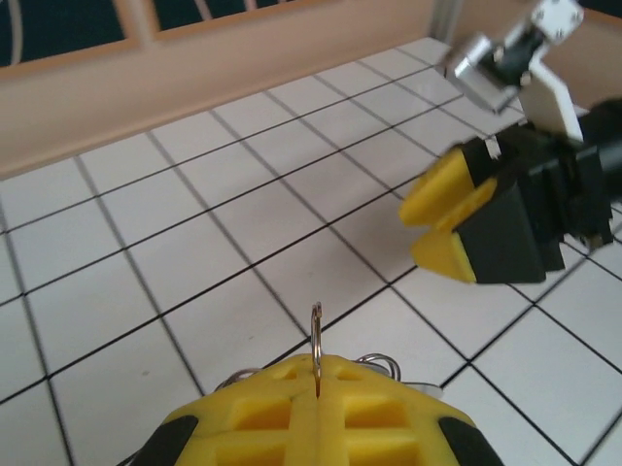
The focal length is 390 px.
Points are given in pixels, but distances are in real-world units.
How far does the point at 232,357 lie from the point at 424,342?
0.560 ft

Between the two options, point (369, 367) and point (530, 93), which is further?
point (369, 367)

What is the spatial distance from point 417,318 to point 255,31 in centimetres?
49.8

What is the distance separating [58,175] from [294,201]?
308mm

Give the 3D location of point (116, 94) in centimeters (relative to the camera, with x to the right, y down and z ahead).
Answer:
(-27.1, -19.8, 53.6)

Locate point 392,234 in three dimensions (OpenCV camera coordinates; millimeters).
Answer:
(93, -1, 430)

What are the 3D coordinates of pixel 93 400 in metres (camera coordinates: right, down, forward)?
(-0.175, 0.134, 0.308)

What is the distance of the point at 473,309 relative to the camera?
36.8 cm

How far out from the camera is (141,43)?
51.4cm

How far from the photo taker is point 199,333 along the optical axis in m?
0.349

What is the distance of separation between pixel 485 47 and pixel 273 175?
1.091 feet

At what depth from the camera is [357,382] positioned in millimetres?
76

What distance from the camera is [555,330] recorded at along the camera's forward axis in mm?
354

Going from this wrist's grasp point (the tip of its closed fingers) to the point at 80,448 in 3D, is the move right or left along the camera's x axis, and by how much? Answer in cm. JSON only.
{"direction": "left", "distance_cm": 17.3}

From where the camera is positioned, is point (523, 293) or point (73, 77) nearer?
point (523, 293)

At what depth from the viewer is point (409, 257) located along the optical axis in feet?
1.340

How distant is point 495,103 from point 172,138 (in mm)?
456

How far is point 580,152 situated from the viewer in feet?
0.593

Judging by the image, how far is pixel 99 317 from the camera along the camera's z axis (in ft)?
1.171

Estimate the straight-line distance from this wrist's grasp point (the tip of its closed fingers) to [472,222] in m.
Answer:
0.137

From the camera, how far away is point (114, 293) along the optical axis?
37.5 centimetres

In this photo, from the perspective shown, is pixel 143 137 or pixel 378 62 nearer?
pixel 143 137

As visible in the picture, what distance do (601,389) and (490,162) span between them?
22.3 cm

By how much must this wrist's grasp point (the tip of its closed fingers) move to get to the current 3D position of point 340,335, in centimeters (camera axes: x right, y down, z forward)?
(2.7, 5.7, 25.6)

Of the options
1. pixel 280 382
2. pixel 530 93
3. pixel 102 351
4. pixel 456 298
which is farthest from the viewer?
pixel 456 298

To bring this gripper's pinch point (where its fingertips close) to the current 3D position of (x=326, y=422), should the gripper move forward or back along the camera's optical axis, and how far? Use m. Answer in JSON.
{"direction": "back", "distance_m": 0.031}

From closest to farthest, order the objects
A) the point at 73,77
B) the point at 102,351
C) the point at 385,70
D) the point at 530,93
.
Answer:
the point at 530,93
the point at 102,351
the point at 73,77
the point at 385,70
